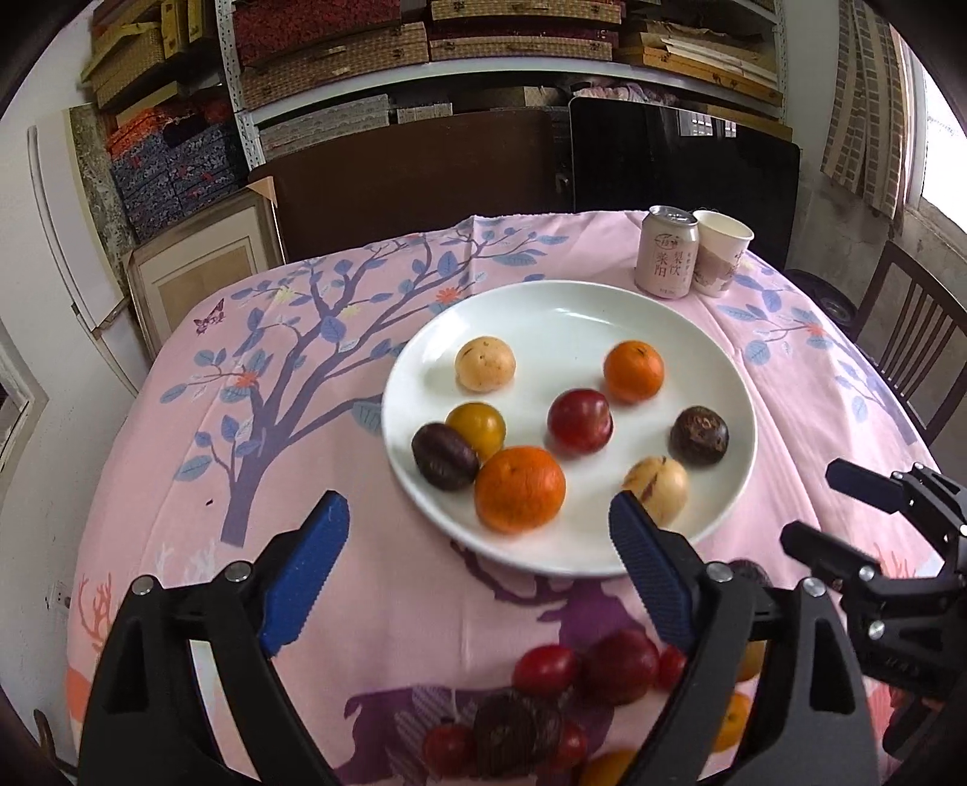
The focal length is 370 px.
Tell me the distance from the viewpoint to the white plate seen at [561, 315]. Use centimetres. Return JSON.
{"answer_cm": 32.1}

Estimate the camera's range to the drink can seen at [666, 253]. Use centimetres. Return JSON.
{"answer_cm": 31.9}

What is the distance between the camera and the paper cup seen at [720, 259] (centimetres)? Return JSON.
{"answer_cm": 31.5}

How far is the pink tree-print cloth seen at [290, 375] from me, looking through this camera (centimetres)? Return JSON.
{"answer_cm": 31.8}

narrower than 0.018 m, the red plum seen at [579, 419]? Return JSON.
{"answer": false}

